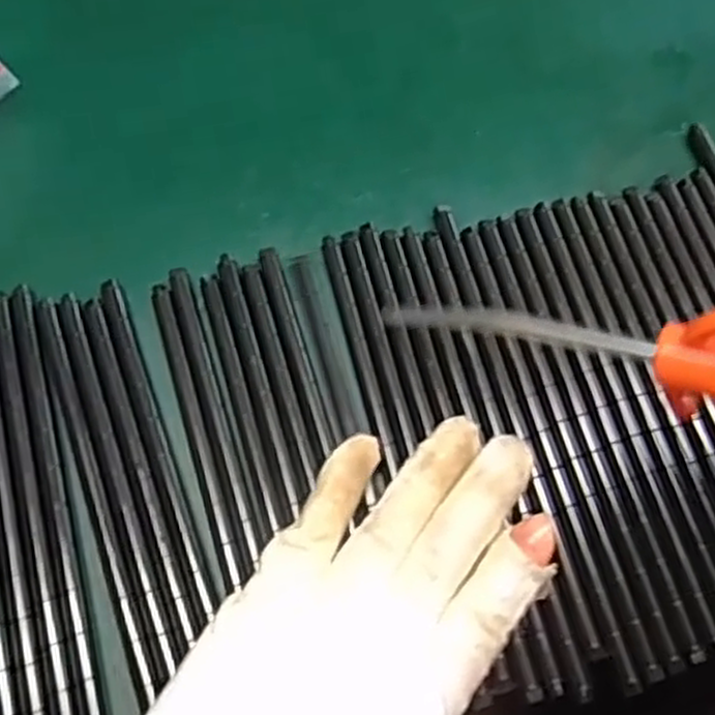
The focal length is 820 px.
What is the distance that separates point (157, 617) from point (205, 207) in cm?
15.4

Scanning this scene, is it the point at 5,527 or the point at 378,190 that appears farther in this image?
the point at 378,190

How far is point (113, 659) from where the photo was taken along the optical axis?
28.8cm

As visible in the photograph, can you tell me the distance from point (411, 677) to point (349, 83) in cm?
24.5

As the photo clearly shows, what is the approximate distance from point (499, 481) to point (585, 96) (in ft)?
0.605

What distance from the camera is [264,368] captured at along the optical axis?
0.314 metres

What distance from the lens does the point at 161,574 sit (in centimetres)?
29.3

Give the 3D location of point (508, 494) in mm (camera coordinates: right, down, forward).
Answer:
(51, 45, 279)

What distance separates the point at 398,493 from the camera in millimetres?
283

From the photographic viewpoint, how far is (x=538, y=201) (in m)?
0.331

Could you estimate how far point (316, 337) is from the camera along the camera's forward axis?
1.042 ft

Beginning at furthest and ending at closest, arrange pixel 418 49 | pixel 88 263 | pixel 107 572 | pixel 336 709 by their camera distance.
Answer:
pixel 418 49 → pixel 88 263 → pixel 107 572 → pixel 336 709

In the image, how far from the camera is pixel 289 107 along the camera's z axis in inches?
14.15

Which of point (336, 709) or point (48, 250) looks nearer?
point (336, 709)

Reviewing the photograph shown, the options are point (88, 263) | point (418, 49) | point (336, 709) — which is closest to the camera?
point (336, 709)

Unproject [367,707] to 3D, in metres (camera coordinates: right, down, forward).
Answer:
(0.004, 0.099, 0.252)

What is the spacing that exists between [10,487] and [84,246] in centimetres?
9.4

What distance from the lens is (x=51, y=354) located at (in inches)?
12.67

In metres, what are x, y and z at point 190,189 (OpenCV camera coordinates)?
(-0.069, -0.071, 0.345)

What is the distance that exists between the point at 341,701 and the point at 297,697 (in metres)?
0.013

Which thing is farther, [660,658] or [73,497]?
[73,497]

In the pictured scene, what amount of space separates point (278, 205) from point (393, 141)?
0.193ft

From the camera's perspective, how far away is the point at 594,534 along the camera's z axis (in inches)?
11.26
